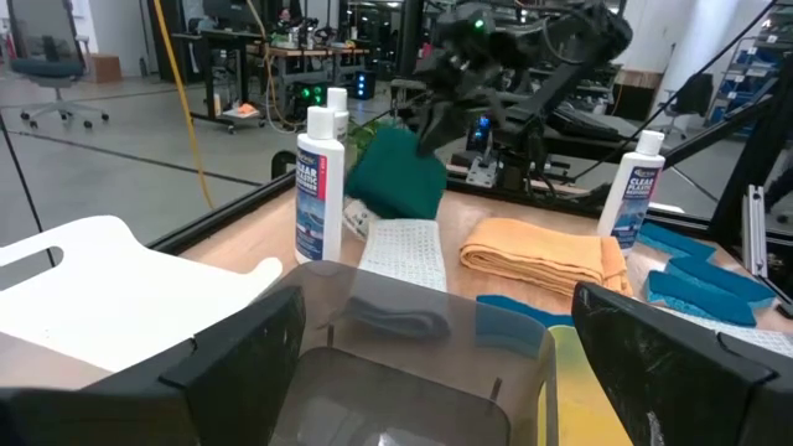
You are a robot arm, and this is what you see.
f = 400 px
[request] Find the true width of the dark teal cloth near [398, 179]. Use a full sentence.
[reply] Measured across, the dark teal cloth near [398, 179] comes to 126 millimeters.
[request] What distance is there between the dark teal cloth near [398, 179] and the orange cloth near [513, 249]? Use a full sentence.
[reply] The orange cloth near [513, 249] lies at a distance from the dark teal cloth near [398, 179] of about 177 millimeters.
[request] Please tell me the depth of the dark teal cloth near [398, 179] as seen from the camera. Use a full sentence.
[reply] The camera is separated from the dark teal cloth near [398, 179] by 546 millimeters.
